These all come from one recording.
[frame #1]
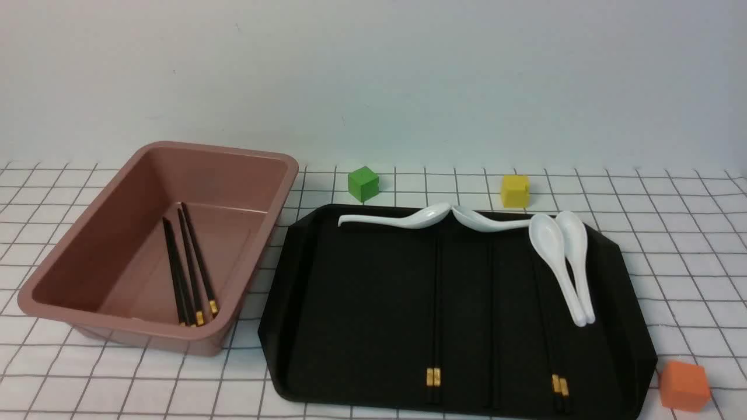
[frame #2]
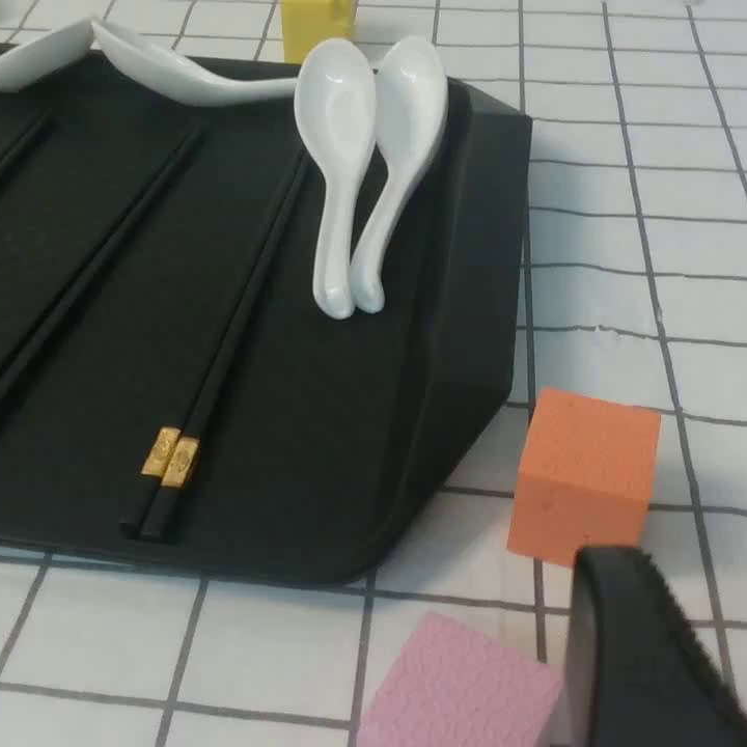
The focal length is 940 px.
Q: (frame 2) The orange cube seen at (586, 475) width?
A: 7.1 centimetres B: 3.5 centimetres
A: B
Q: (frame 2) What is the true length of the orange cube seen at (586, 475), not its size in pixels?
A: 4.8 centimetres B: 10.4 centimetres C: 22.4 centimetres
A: A
